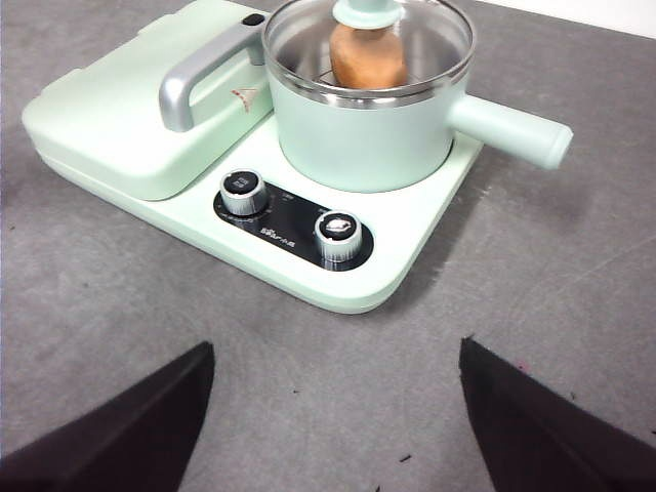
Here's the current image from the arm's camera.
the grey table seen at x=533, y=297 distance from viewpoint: 36.9 centimetres.
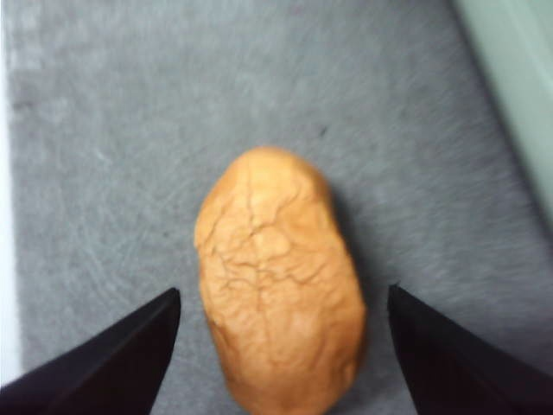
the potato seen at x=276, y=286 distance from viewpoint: 11.7 centimetres.
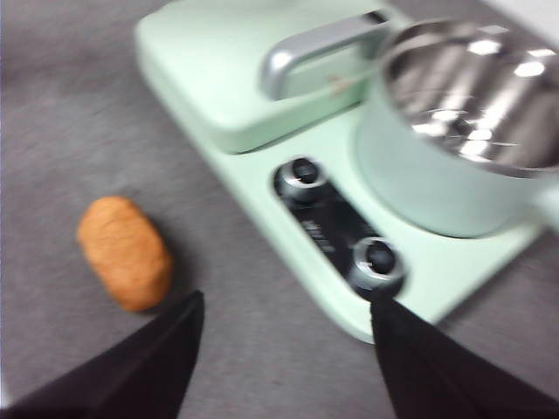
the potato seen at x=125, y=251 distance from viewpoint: 28.4 centimetres.
